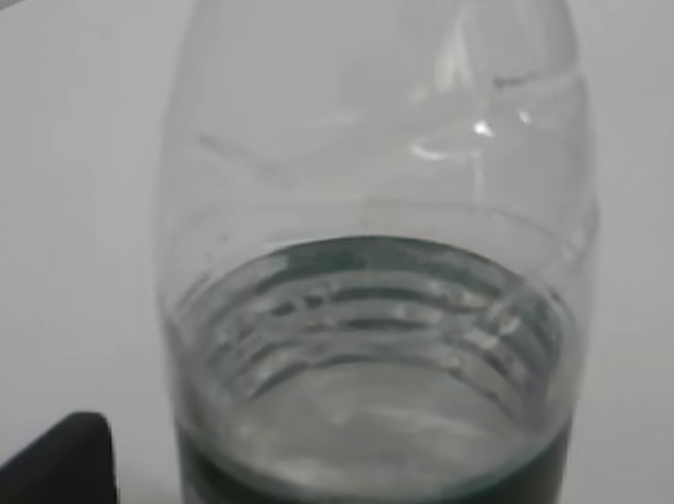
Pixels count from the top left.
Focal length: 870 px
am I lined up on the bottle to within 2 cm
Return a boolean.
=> false
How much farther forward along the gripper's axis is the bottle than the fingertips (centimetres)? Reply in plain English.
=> About 19.0 cm, forward only.
